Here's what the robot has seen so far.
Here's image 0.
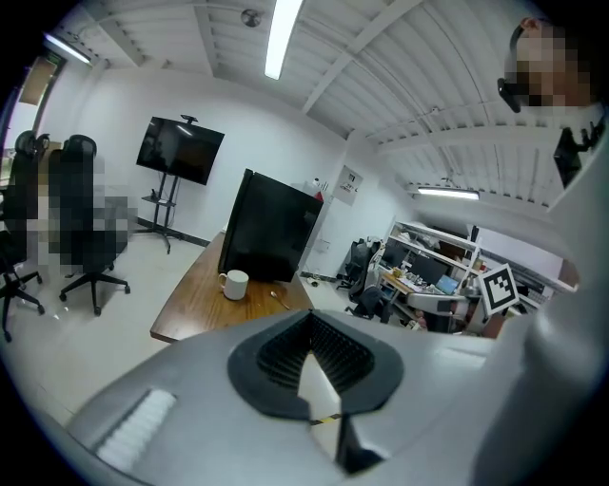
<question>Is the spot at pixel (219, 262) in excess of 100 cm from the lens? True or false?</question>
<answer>false</answer>
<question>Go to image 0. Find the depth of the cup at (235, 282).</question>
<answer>47 cm</answer>
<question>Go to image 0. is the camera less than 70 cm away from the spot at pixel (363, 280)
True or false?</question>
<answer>false</answer>
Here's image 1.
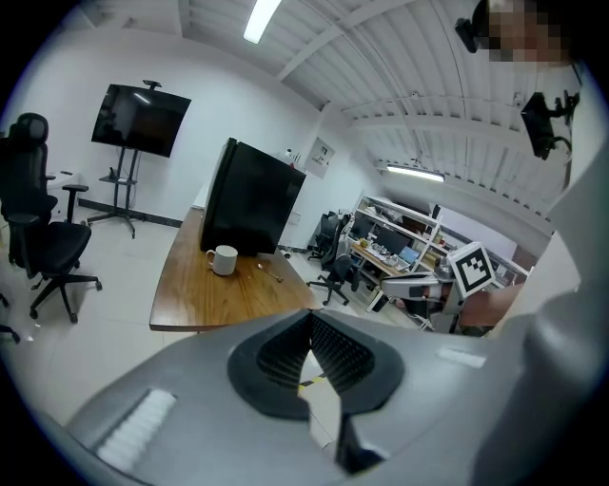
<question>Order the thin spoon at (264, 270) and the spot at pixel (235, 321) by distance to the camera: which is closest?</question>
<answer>the spot at pixel (235, 321)</answer>
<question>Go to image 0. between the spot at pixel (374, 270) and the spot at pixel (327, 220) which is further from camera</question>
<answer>the spot at pixel (327, 220)</answer>
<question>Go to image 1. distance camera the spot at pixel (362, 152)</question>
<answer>288 cm</answer>
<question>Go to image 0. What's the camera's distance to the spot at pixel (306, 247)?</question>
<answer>212 cm</answer>
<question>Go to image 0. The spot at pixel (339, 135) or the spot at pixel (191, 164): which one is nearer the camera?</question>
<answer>the spot at pixel (191, 164)</answer>
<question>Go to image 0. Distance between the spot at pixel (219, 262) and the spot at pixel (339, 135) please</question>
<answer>283 cm</answer>
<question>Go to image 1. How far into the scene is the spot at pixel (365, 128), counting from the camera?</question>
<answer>209 cm</answer>
